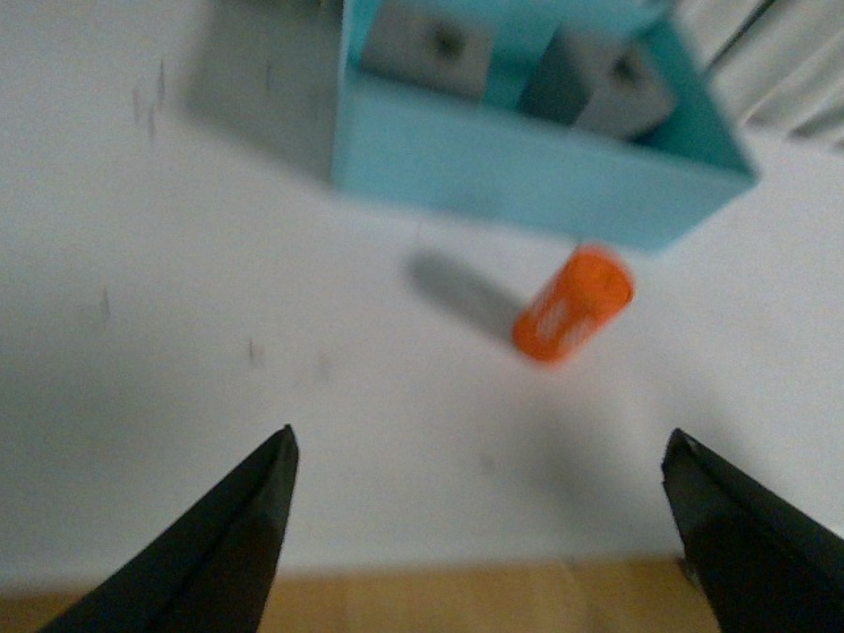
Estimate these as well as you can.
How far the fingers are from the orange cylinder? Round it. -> ~0.23 meters
